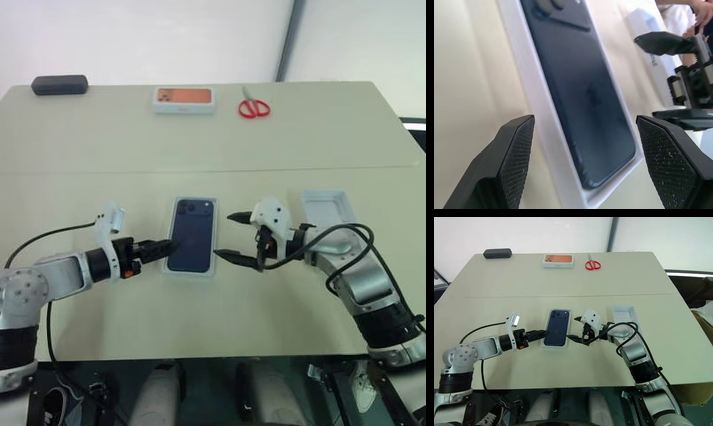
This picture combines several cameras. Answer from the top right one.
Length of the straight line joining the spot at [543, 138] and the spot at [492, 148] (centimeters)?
5.8 cm
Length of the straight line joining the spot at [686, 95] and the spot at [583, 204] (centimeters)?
17.2 cm
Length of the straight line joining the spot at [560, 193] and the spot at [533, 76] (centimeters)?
7.9 cm
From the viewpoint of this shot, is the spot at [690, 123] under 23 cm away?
Yes
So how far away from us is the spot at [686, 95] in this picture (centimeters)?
21.0 cm
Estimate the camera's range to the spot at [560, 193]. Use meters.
0.122 m
